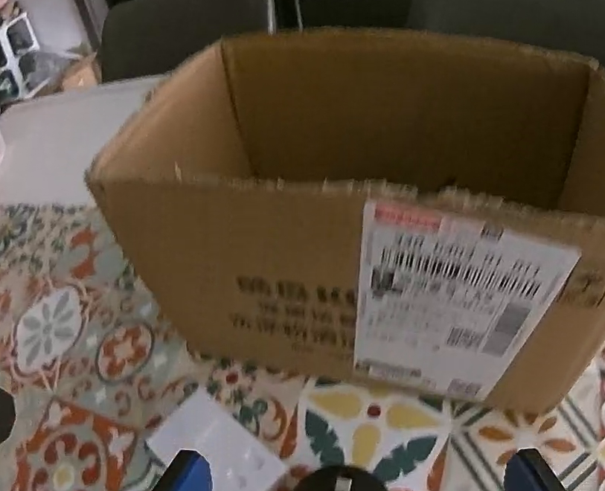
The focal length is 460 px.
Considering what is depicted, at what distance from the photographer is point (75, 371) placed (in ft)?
1.013

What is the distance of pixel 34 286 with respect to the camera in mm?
385

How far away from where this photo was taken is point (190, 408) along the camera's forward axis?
0.828 feet

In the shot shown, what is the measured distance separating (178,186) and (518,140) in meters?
0.206

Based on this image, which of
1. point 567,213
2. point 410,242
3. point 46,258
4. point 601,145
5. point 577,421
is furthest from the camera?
point 46,258

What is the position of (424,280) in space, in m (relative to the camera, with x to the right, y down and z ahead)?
(0.046, 0.013, 0.170)

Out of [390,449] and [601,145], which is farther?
[390,449]

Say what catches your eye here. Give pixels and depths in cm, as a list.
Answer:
- white rectangular plate [221,463]: 22.6 cm
- open cardboard box [381,239]: 16.1 cm

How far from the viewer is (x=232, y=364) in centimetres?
28.9

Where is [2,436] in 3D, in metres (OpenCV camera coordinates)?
(-0.101, 0.055, 0.117)

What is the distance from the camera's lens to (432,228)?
149 millimetres

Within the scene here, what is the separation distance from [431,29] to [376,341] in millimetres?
610

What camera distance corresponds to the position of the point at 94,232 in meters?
0.421

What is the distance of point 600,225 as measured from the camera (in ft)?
0.404

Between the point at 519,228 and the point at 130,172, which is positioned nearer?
the point at 519,228

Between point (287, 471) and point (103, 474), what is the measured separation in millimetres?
123

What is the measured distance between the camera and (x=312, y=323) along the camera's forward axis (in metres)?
0.218

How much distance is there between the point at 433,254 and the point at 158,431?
189 millimetres
